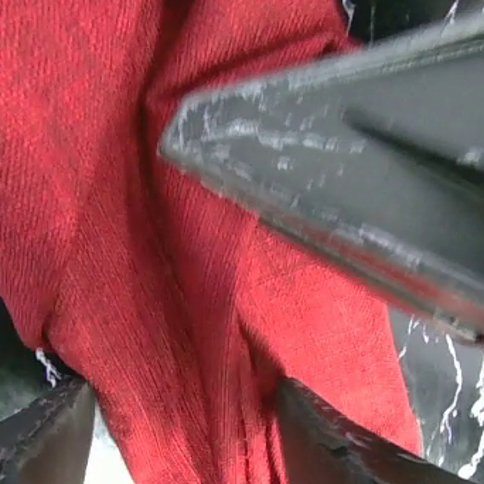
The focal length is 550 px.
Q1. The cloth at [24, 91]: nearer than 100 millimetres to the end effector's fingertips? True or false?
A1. true

